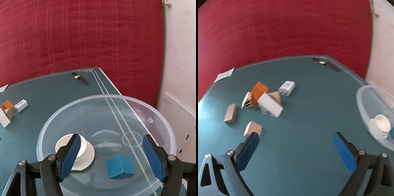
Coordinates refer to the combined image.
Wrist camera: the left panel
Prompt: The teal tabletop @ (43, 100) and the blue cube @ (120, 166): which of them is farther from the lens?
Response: the teal tabletop

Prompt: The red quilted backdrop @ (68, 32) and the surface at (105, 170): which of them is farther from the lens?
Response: the red quilted backdrop @ (68, 32)

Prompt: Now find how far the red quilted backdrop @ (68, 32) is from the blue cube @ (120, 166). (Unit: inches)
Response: 26.6 inches

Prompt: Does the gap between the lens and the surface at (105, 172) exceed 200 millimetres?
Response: no

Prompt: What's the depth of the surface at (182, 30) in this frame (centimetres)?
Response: 45.8 centimetres

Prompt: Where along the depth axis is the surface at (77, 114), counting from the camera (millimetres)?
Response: 242 millimetres

